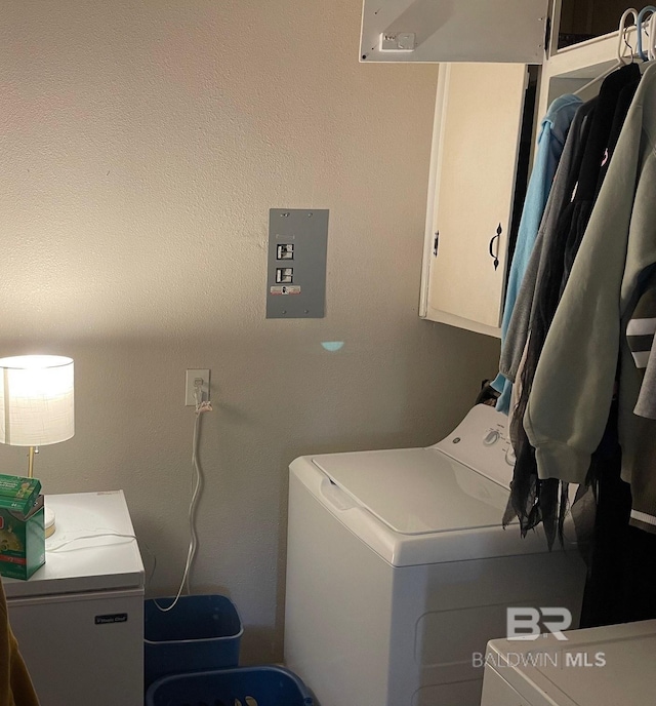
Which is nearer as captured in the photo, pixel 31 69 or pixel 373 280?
pixel 31 69

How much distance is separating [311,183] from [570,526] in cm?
114

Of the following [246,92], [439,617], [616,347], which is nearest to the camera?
[616,347]

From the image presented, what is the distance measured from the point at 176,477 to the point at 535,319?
120cm

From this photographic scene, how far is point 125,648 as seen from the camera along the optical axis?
1761 mm

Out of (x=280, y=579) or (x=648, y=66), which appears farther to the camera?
(x=280, y=579)

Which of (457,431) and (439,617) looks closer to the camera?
(439,617)

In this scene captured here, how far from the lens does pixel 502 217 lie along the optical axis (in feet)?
6.31

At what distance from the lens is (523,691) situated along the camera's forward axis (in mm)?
1296

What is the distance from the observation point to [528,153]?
1.89 m

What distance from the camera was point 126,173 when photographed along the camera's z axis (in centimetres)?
212

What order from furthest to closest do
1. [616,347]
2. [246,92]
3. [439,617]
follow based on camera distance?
[246,92] > [439,617] > [616,347]

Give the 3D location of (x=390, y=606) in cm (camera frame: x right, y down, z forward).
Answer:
(13, 52, 167)

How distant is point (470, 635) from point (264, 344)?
0.98 m

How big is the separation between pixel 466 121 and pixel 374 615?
1.27m

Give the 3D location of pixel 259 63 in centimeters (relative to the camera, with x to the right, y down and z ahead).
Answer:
(-18, -77, 217)

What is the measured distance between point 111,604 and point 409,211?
1.35 m

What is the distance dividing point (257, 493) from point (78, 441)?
531 mm

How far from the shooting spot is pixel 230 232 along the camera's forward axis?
2.24m

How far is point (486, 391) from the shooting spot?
2355 millimetres

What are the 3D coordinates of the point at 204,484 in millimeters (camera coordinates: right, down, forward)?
(-352, 375, 2314)

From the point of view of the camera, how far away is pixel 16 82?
1995mm

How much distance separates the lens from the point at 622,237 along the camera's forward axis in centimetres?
135
